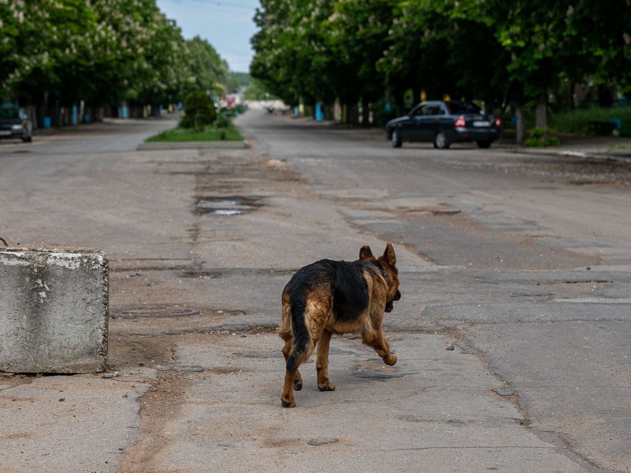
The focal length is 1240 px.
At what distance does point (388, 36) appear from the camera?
5389 cm

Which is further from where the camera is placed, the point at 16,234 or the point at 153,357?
the point at 16,234

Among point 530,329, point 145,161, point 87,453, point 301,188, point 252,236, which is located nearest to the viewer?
point 87,453

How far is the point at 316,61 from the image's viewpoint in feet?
221

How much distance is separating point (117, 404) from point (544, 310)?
4143 millimetres

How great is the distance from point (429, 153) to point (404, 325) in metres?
29.9

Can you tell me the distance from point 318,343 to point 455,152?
109 feet

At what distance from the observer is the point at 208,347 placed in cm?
835

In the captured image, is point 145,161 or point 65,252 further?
point 145,161

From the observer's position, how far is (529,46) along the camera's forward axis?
1563 inches

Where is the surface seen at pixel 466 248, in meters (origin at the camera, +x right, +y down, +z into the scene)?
(1.67, 0.13, 13.80)

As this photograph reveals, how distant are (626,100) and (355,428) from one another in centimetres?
5937

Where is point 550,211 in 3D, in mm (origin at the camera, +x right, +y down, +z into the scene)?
(3409, -363, 18163)

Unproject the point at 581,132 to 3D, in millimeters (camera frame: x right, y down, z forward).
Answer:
(11404, -4437, 53567)

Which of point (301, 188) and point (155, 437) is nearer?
point (155, 437)

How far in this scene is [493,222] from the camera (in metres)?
16.6

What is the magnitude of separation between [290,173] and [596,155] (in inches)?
426

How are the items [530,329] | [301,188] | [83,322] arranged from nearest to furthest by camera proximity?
[83,322], [530,329], [301,188]

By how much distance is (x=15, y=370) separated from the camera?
24.3 feet

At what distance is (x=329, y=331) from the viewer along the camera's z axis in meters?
6.85

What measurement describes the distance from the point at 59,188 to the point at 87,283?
16.4 m

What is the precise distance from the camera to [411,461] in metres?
5.52

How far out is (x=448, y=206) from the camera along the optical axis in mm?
19135
